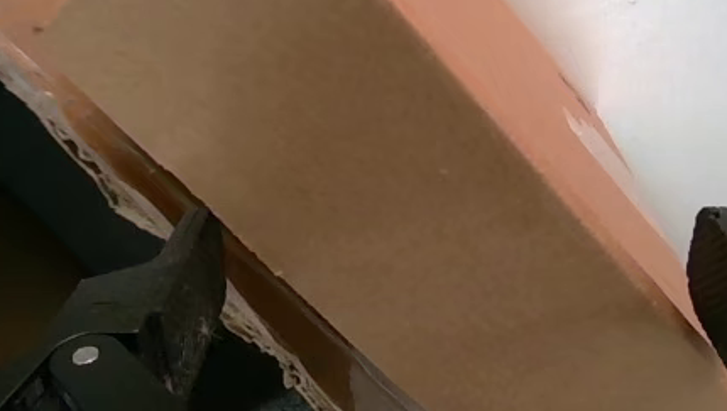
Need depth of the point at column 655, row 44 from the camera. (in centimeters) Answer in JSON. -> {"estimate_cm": 37.6}
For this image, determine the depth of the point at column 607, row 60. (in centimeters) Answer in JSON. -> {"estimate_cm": 38.2}
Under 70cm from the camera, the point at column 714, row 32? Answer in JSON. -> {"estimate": true}
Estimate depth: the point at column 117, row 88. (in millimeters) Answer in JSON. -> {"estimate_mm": 134}
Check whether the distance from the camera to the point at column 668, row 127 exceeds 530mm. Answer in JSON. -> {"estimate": false}
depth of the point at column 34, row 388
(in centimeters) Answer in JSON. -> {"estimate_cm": 10.7}
